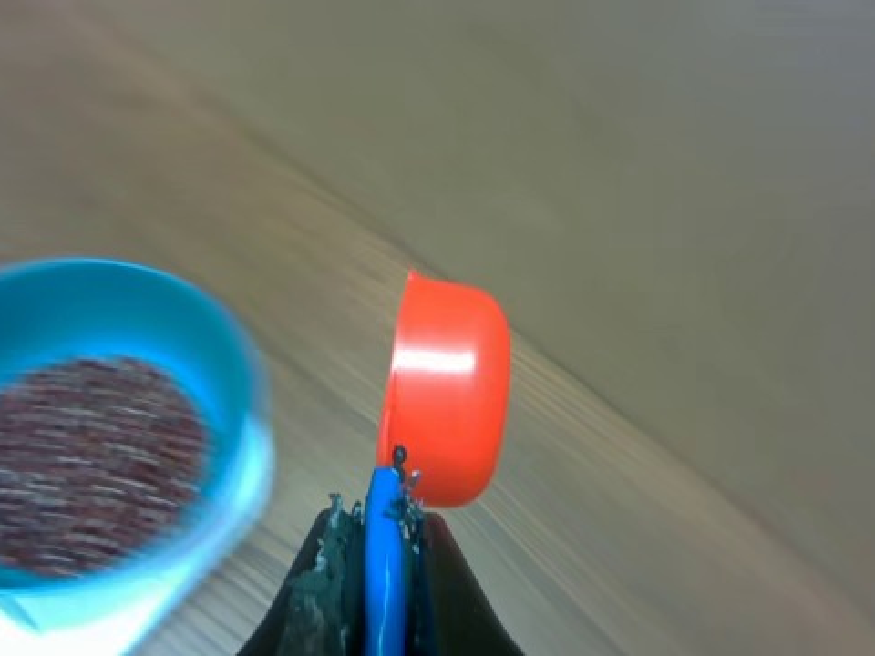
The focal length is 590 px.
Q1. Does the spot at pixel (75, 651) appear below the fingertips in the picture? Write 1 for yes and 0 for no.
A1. 1.

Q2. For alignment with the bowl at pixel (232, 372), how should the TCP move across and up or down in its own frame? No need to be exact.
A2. Left 9cm, down 8cm.

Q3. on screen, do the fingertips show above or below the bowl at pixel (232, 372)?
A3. Below.

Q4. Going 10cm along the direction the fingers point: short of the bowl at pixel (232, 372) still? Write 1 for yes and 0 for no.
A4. 1

